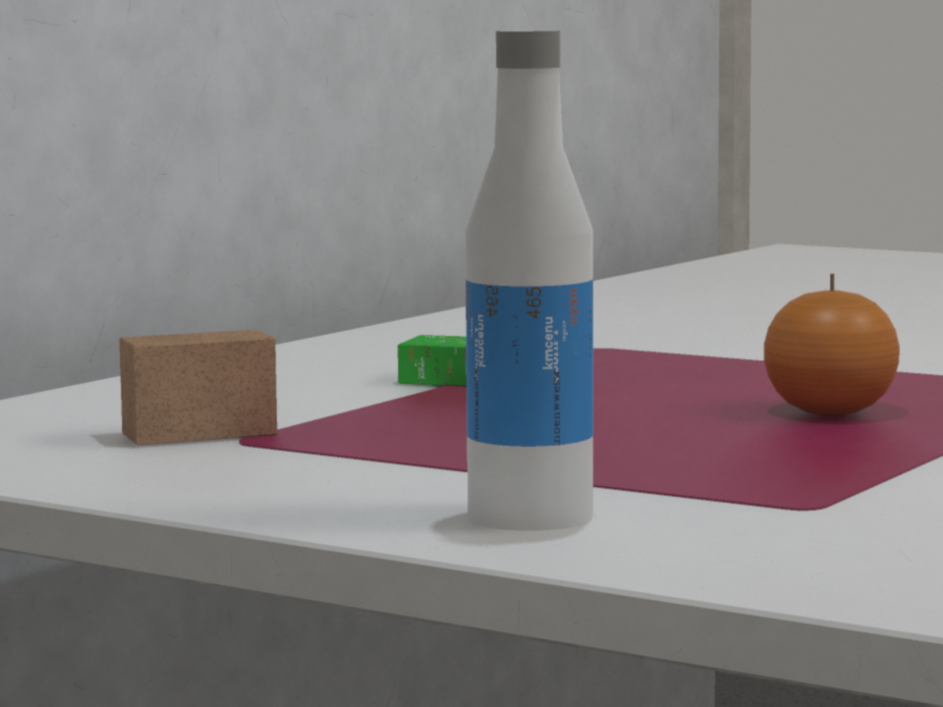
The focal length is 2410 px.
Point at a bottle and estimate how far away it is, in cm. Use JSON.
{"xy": [529, 309], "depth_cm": 110.8}
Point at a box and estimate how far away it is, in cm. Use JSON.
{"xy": [197, 386], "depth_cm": 134.3}
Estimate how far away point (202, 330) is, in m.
1.769
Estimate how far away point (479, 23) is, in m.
2.039
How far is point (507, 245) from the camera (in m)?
1.106
